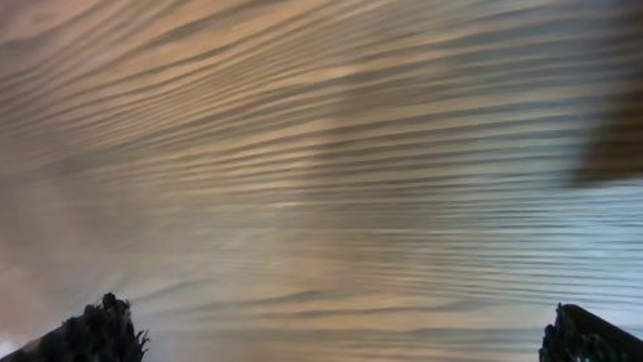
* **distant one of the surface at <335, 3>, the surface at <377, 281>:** the surface at <377, 281>
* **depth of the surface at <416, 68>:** 11 cm
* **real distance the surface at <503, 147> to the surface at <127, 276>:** 28 cm
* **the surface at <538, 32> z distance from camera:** 9 cm
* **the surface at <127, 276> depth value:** 31 cm
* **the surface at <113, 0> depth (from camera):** 17 cm
